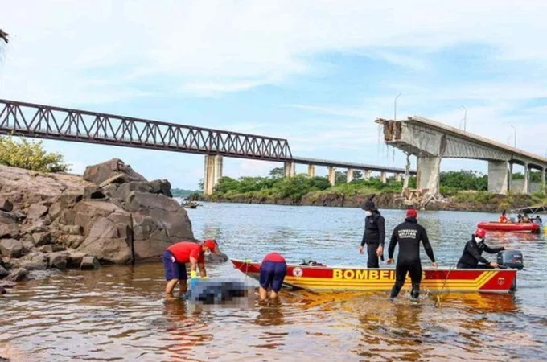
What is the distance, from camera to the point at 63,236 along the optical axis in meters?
19.6

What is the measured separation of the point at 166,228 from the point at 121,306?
9.43 m

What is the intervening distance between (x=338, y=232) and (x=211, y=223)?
38.8 feet

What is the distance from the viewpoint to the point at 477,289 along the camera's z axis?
14914 millimetres

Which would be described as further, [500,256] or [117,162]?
[117,162]

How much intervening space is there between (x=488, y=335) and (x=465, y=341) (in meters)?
0.76

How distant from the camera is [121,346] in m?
9.16

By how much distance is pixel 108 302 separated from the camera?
42.4 ft

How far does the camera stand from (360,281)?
14516 millimetres

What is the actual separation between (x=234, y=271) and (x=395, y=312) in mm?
7505

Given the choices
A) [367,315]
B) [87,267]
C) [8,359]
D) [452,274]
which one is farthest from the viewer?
[87,267]

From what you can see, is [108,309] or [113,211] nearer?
[108,309]

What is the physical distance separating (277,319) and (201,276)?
2.24 metres

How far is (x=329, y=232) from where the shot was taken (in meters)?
43.7

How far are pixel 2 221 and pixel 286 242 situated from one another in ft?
55.8

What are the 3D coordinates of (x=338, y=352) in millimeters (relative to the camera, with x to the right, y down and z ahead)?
(1005, 2666, 9133)

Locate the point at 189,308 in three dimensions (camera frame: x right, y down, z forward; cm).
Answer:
(-173, 262, 1209)

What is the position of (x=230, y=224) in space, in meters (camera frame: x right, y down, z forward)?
(-3.58, 3.64, 48.91)

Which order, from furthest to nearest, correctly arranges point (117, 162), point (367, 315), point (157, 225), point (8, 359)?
point (117, 162) > point (157, 225) > point (367, 315) > point (8, 359)

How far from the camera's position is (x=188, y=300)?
12.5m

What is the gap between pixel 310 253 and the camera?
27.0 m

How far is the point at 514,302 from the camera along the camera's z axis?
14.2 metres
